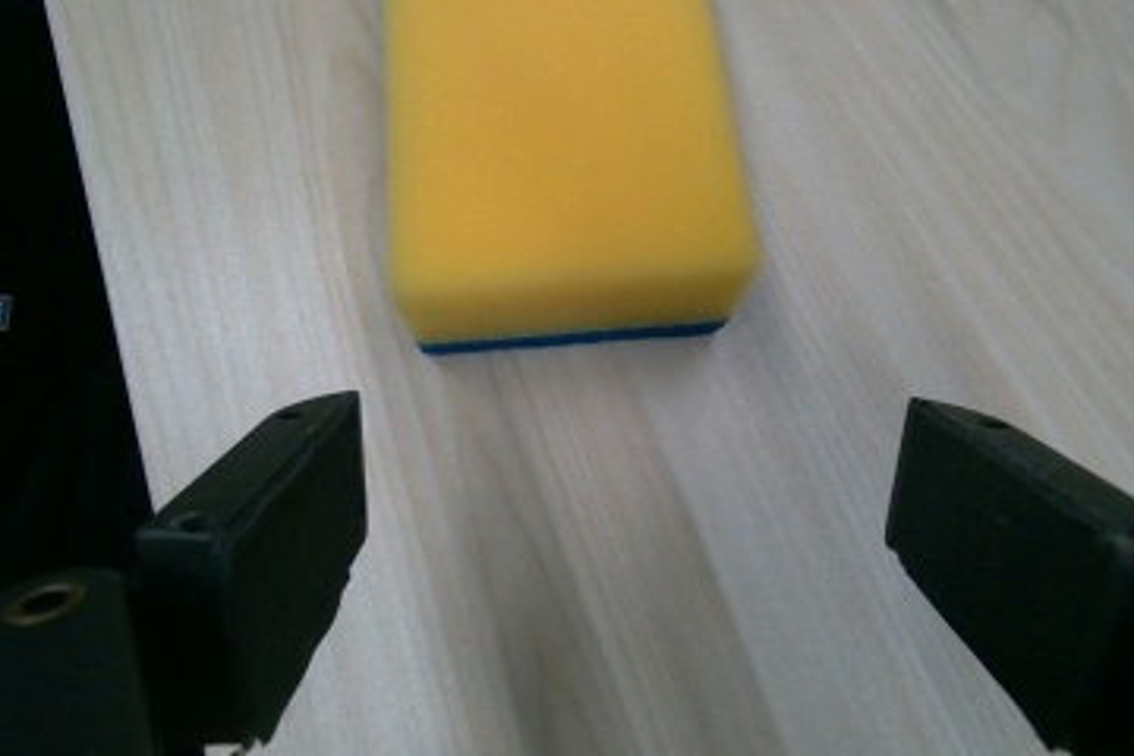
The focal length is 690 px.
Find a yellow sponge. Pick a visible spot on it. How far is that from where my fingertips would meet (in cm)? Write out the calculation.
Where the fingertips would meet: at (613, 417), depth ~ 11.2 cm
Yellow sponge: at (571, 228), depth ~ 12.8 cm
Ahead = object depth - fingertip depth = 12.8 - 11.2 = 1.6 cm
Right of the fingertips ~ -0.7 cm
Down from the fingertips ~ -3.4 cm
Distance = sqrt(ahead**2 + right**2 + down**2) = sqrt(1.6**2 + (-0.7)**2 + (-3.4)**2) = 3.8 cm
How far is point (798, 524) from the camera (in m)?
0.146
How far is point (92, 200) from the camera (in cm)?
16.5
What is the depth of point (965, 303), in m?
0.160
